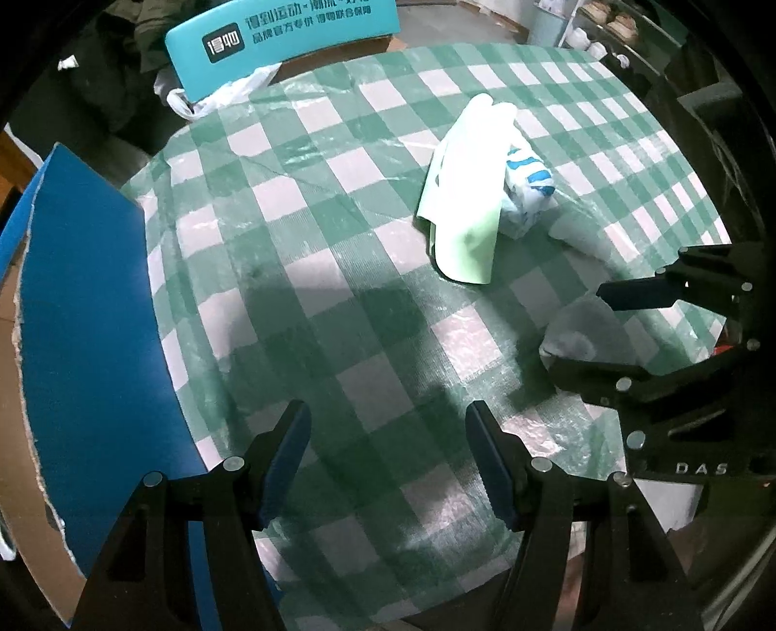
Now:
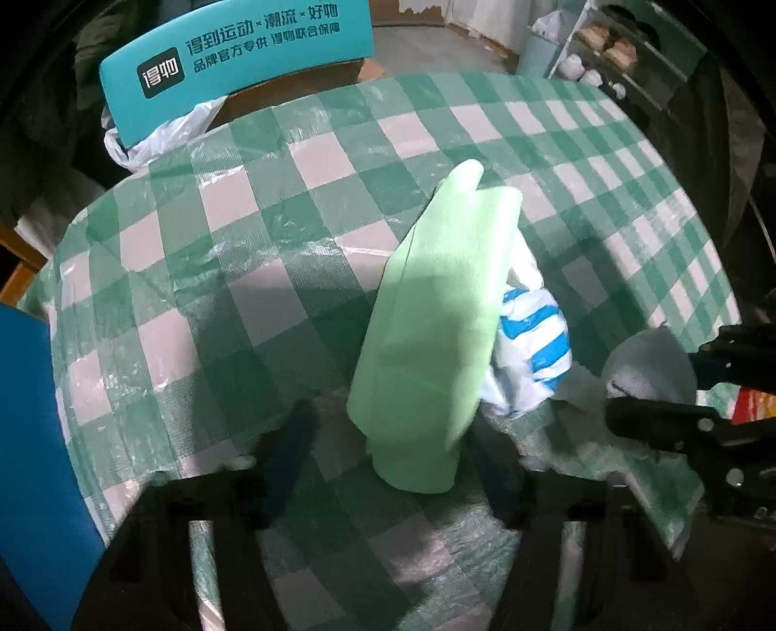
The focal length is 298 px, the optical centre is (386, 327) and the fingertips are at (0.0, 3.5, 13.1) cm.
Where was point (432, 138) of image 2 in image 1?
[456, 85]
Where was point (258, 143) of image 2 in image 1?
[336, 84]
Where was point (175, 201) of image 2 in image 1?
[276, 116]
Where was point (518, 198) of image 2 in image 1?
[513, 111]
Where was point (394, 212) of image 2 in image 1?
[435, 126]
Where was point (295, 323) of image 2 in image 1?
[376, 180]
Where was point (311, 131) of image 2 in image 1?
[373, 78]
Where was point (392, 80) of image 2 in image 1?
[425, 48]
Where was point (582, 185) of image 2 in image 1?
[570, 119]
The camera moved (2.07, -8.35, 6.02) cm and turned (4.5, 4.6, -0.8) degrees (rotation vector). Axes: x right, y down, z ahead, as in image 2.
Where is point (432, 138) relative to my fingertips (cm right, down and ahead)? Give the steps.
In image 1: (456, 85)
Lens distortion: too large to triangulate
Depth ≈ 16.6 cm
Right of the camera ≈ 3.0 cm
Down from the camera ≈ -12.4 cm
Offset = (right, down, depth) - fingertips = (3.0, -12.4, 16.6) - (0.0, 3.5, 13.1) = (3.0, -15.9, 3.5) cm
If I closed now, would that point be between the fingertips? no
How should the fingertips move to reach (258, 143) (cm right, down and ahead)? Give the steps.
In image 1: (336, 84)
Lens distortion: too large to triangulate
Depth ≈ 14.2 cm
Right of the camera ≈ -7.7 cm
Down from the camera ≈ -11.0 cm
Offset = (right, down, depth) - fingertips = (-7.7, -11.0, 14.2) - (0.0, 3.5, 13.1) = (-7.7, -14.5, 1.1) cm
If I closed now, would that point be between the fingertips? no
